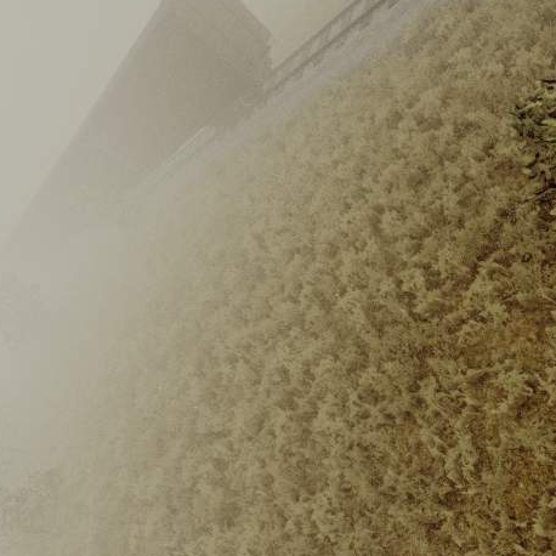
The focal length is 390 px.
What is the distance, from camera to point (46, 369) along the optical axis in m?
22.9

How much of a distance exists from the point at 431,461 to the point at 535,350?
79.6 inches

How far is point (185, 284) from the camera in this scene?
13633 millimetres

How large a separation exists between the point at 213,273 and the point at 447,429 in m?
8.31

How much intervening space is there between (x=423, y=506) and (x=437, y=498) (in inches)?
11.5

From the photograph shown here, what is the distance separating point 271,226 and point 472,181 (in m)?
5.46

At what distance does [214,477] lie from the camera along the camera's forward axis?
28.0 feet

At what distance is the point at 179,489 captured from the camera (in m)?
8.67

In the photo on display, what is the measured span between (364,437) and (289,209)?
672cm

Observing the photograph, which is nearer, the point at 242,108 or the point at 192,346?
the point at 192,346

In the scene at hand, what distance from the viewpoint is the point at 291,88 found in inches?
551

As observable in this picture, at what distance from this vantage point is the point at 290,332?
8167 mm

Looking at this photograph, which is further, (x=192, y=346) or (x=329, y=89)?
(x=329, y=89)

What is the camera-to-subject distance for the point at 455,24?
8874 millimetres

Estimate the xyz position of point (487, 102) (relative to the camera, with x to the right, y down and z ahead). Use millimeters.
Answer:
(3916, -3297, 6947)

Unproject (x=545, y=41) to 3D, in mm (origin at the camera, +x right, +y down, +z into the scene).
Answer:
(4807, -4252, 6555)

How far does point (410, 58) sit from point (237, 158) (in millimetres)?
8119

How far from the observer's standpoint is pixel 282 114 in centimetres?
1319

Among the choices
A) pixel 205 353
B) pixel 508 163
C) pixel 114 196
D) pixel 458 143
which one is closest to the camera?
pixel 508 163

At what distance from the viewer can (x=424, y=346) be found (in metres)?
6.25

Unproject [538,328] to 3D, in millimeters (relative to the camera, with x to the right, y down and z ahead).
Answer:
(3410, 638, 5132)

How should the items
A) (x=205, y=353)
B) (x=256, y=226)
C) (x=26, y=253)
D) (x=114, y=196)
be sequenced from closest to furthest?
(x=205, y=353)
(x=256, y=226)
(x=114, y=196)
(x=26, y=253)

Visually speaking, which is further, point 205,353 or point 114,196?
point 114,196
